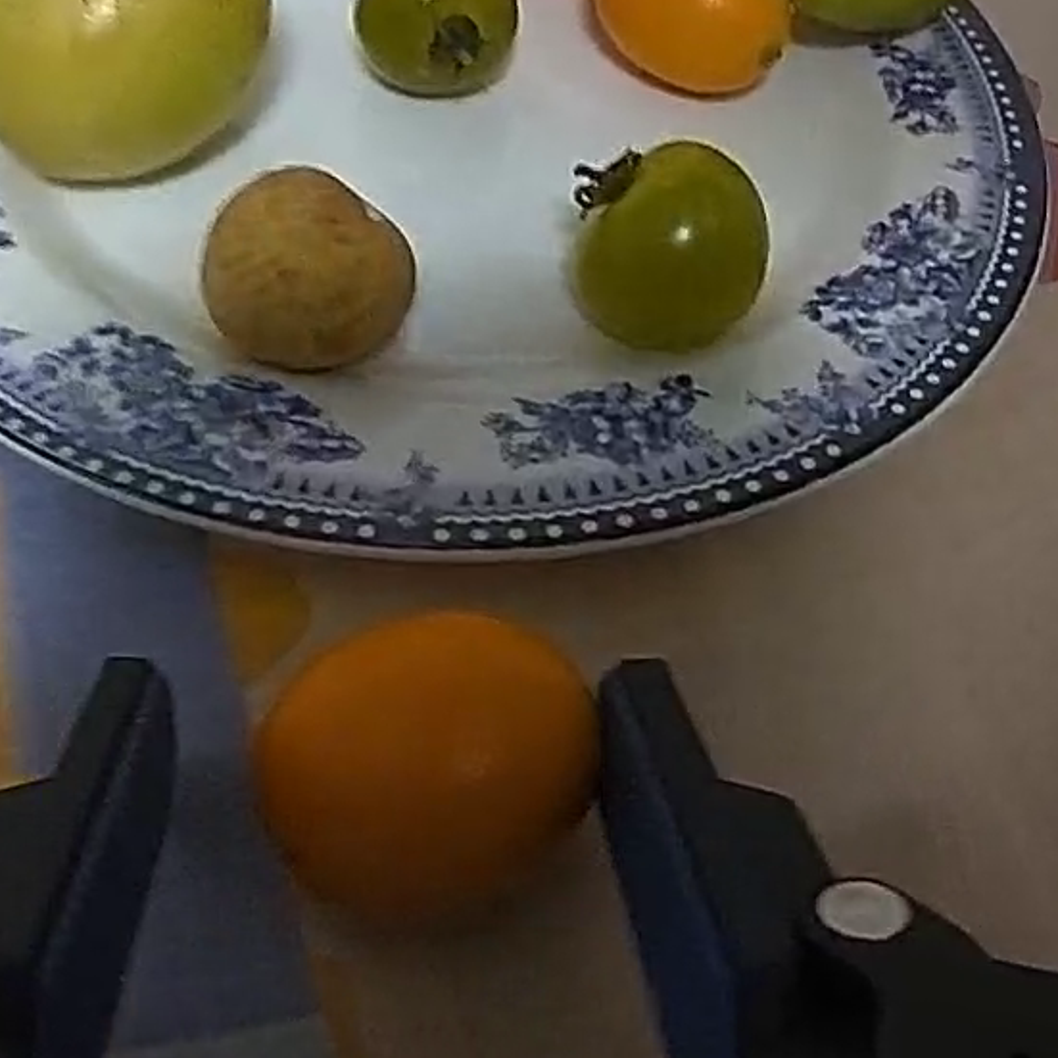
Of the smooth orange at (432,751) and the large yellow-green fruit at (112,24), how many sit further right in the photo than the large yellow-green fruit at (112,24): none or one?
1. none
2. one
2. one

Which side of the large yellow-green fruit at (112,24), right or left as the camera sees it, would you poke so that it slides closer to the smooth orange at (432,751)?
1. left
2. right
1. left

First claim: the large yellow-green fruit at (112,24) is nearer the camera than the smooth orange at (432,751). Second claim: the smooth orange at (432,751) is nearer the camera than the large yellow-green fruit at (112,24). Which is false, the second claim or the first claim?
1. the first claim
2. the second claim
1. the first claim

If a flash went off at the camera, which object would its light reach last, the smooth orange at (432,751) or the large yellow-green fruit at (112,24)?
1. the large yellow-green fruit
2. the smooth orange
1. the large yellow-green fruit

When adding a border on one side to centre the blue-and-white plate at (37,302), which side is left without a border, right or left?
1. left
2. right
2. right

